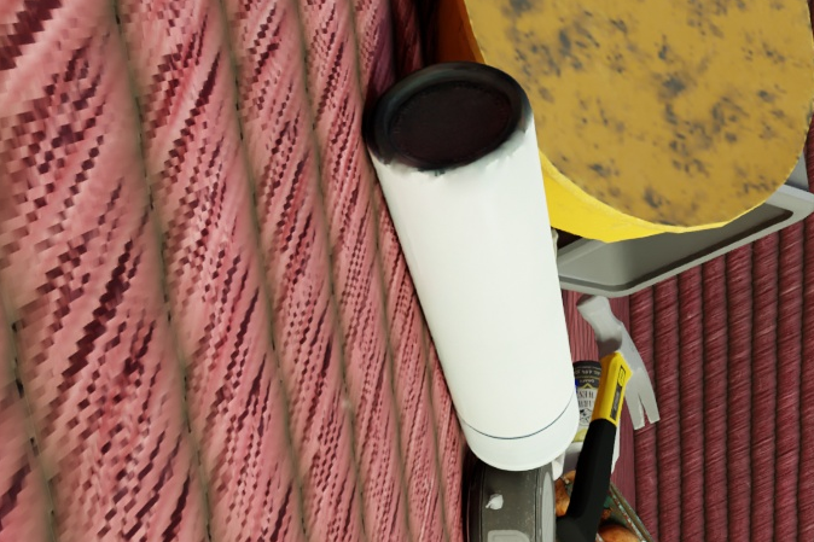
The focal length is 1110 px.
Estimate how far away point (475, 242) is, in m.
0.486
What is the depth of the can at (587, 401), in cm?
104.6
